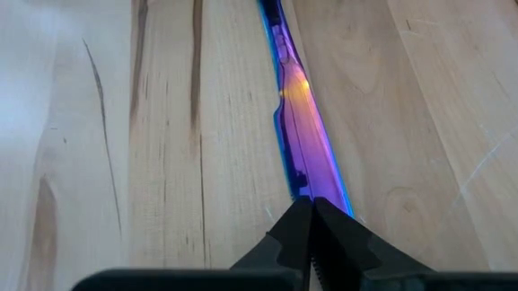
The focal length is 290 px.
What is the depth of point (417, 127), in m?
0.11
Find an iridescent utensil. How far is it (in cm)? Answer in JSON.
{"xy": [310, 164], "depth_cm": 11.0}
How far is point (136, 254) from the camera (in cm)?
11.3
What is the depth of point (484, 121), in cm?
11.1
